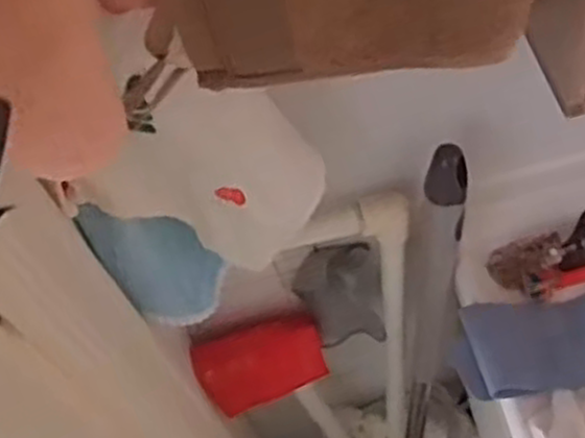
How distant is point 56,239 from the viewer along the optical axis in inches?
20.09

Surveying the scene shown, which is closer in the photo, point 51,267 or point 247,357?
point 51,267

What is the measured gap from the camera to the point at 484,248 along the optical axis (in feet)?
2.544

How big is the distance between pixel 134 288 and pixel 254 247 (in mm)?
92

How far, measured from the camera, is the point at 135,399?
2.048ft

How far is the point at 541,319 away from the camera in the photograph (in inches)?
29.51

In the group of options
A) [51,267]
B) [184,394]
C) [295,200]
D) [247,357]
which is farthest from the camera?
[247,357]

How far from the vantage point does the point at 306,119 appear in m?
0.671

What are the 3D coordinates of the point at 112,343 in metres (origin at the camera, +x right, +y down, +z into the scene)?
(-0.116, 0.084, 0.574)

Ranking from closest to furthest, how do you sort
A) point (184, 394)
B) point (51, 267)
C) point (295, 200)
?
point (51, 267) < point (295, 200) < point (184, 394)

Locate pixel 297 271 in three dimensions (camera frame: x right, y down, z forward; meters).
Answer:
(0.009, 0.054, 0.843)

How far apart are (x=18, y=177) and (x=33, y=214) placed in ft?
0.075

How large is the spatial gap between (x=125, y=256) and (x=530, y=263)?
37.4 centimetres

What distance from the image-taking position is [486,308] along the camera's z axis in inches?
29.24

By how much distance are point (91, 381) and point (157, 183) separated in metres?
0.139

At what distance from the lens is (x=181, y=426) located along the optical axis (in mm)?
739

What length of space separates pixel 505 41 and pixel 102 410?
0.365m

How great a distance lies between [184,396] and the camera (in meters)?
0.753

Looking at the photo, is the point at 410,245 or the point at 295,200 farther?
the point at 410,245

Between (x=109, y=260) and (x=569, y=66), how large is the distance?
1.133ft

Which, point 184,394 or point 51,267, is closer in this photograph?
point 51,267

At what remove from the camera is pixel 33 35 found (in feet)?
1.046

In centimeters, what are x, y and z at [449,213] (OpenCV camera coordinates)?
(14.0, -0.5, 70.5)
